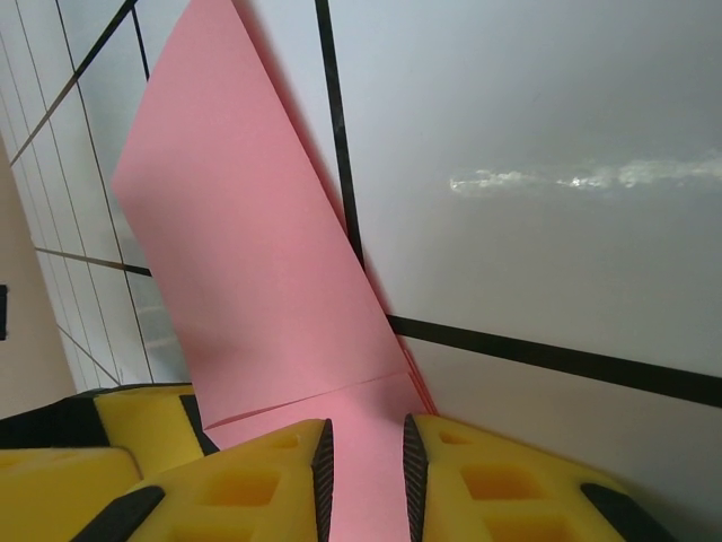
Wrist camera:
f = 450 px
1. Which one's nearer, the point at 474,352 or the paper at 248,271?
the point at 474,352
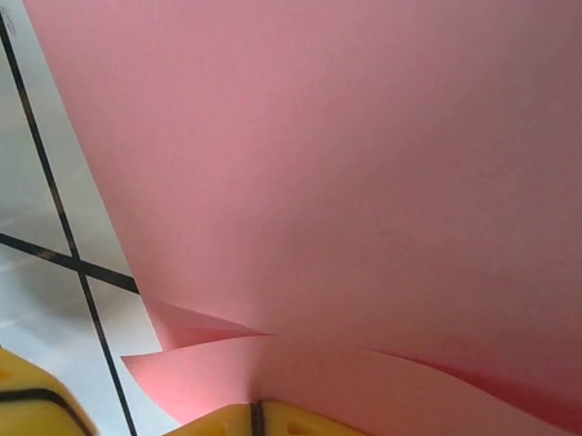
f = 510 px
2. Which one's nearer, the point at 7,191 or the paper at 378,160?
the paper at 378,160
